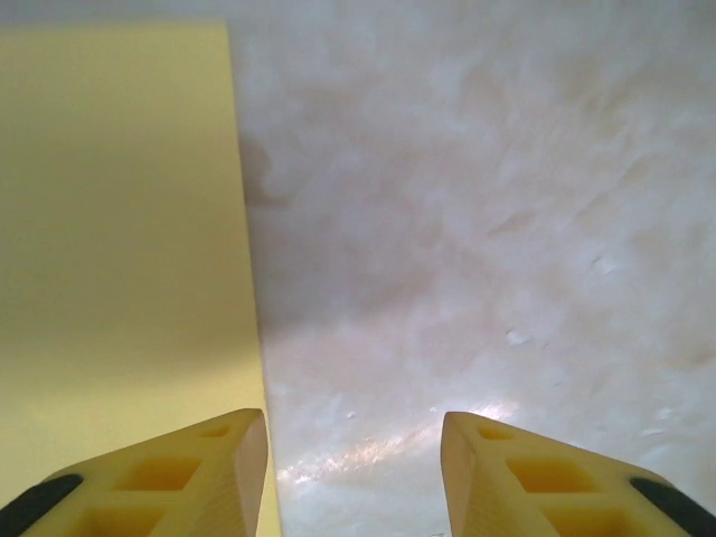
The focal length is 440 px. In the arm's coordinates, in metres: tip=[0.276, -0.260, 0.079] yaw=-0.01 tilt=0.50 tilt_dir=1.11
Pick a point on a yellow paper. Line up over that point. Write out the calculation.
Yellow paper: at (130, 341)
Spot straight below the gripper: (309, 363)
Offset right in the picture ≈ -0.061 m
Offset up in the picture ≈ 0.009 m
Picture right, in the arm's axes = (cos(yaw), sin(yaw)) = (cos(-0.01), sin(-0.01)) = (1.000, -0.010)
Picture up, in the arm's axes = (-sin(yaw), cos(yaw)) = (0.010, 1.000)
Move = offset right * picture right + offset up * picture up = -0.061 * (1.000, -0.010) + 0.009 * (0.010, 1.000) = (-0.061, 0.010) m
Target = tip + move = (0.276, -0.260) + (-0.061, 0.010) = (0.215, -0.250) m
Distance to move = sqrt((-0.061)^2 + 0.010^2) = 0.062 m
Already lined up (within 0.02 m)? 0.062 >= 0.02, so no
